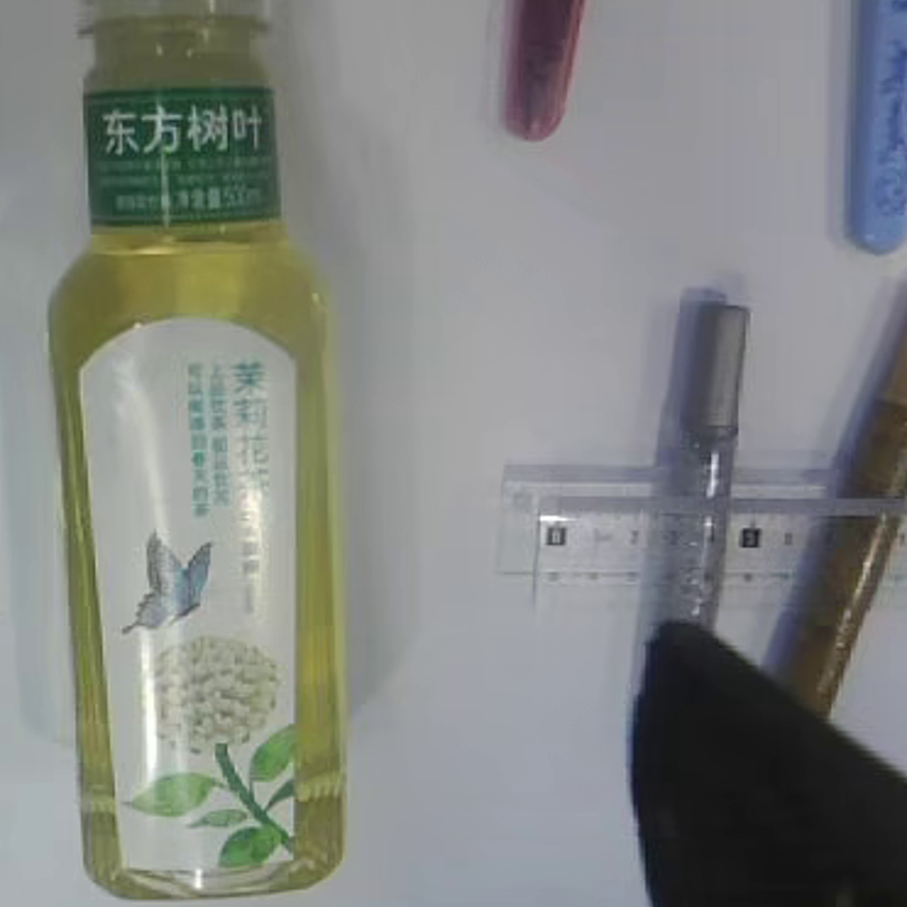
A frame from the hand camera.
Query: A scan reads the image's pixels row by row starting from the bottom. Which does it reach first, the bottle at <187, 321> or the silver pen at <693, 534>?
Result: The silver pen
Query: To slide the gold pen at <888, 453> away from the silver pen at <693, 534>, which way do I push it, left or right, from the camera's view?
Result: Right
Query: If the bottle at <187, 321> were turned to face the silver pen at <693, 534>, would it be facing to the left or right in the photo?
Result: Right
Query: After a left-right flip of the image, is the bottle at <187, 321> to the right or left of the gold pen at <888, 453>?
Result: Right
